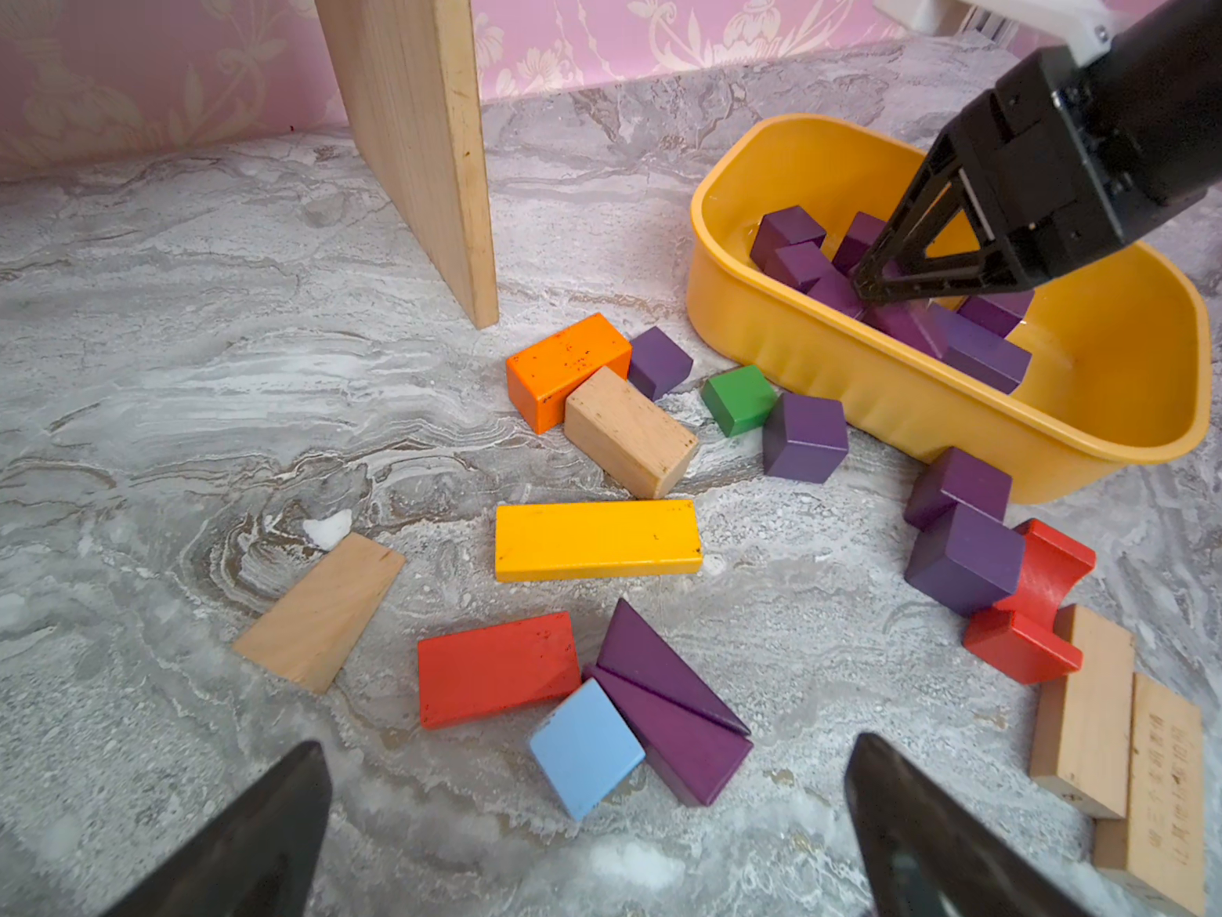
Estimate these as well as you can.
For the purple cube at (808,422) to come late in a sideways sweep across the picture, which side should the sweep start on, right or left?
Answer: left
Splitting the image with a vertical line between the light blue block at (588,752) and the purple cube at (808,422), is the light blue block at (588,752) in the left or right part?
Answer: left
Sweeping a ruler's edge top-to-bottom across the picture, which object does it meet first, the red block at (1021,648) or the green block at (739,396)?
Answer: the green block
